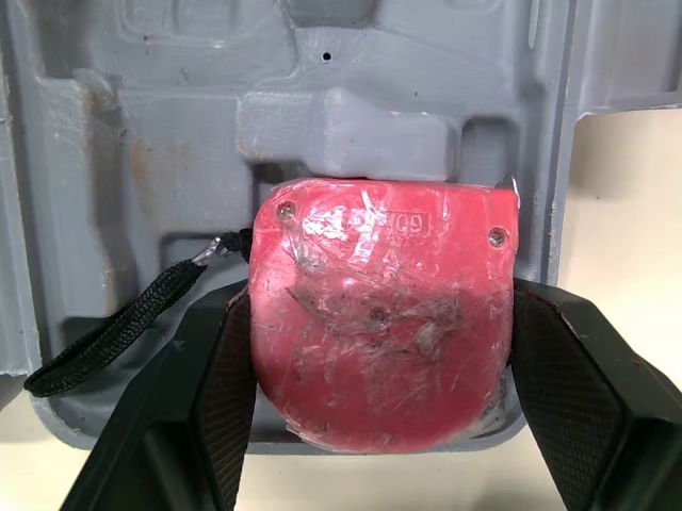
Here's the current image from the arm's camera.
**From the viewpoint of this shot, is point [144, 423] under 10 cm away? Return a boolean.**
true

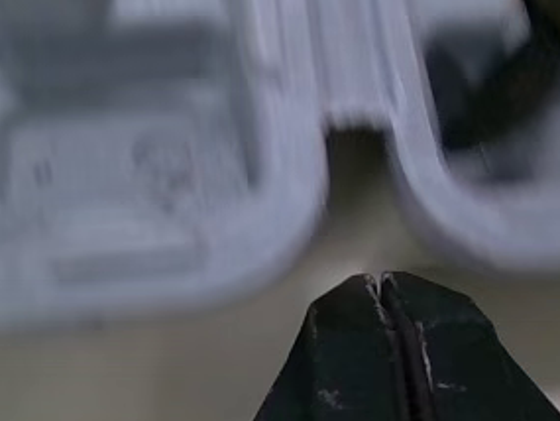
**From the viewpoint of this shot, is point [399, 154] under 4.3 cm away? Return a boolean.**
false

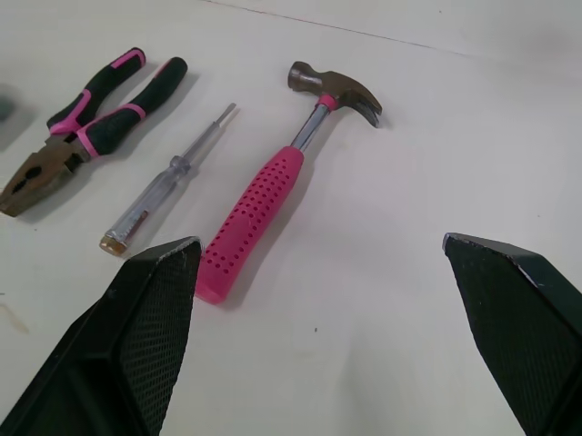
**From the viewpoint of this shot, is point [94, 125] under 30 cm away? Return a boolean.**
true

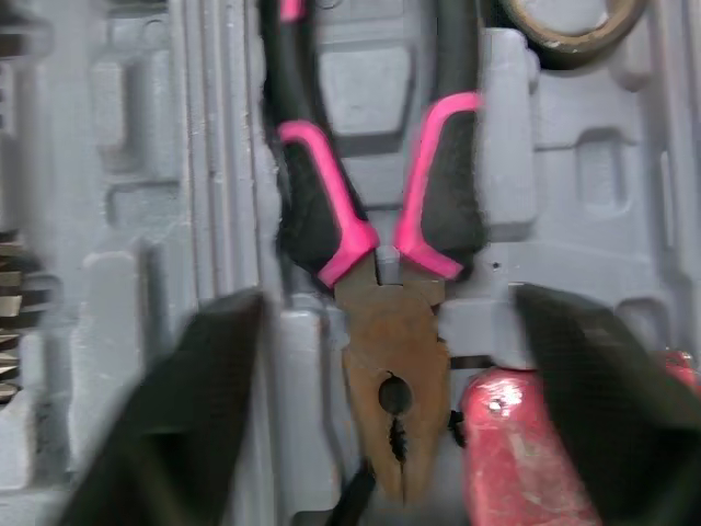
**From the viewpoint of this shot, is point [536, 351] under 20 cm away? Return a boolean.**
true

